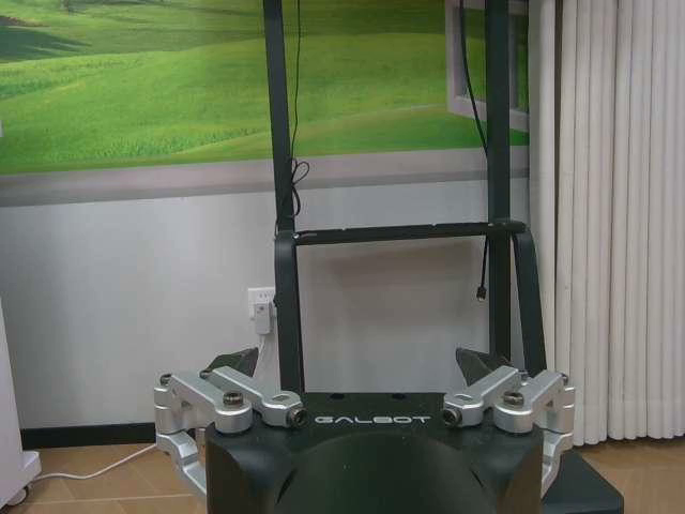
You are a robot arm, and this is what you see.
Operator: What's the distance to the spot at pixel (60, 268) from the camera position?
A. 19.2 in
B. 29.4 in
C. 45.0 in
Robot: C. 45.0 in
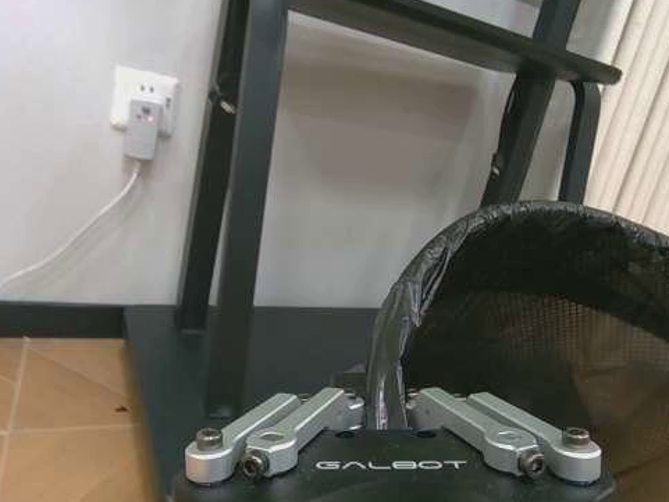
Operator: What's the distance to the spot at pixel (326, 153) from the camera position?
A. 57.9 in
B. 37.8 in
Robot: B. 37.8 in
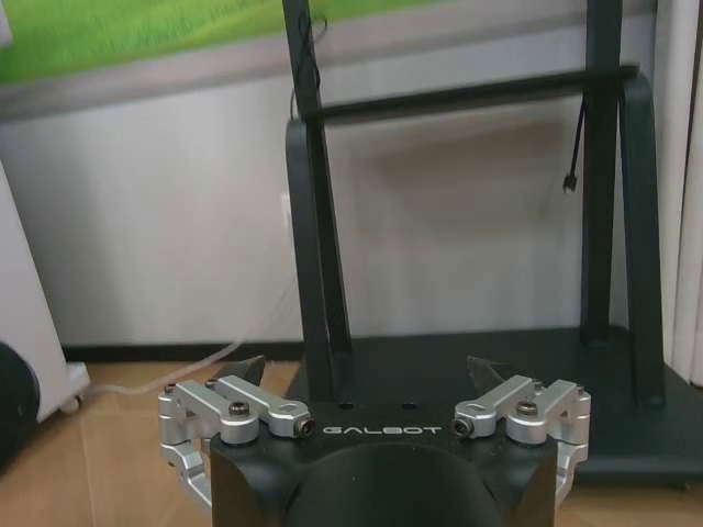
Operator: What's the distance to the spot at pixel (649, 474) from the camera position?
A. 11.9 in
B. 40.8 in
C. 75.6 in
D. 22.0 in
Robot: D. 22.0 in
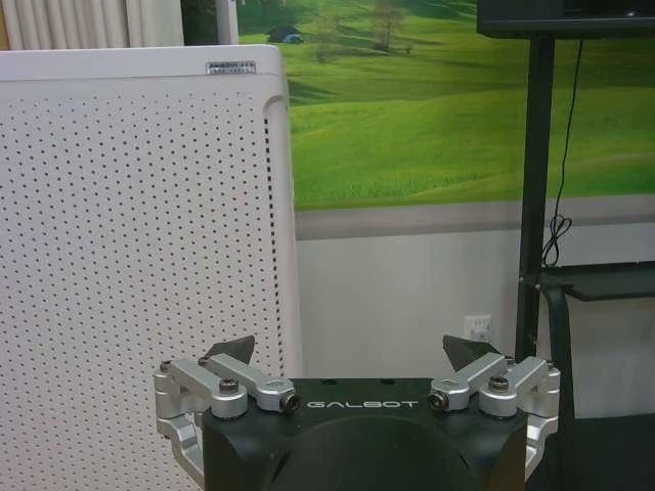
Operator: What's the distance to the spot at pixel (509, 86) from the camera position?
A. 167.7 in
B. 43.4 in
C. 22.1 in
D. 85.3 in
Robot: B. 43.4 in
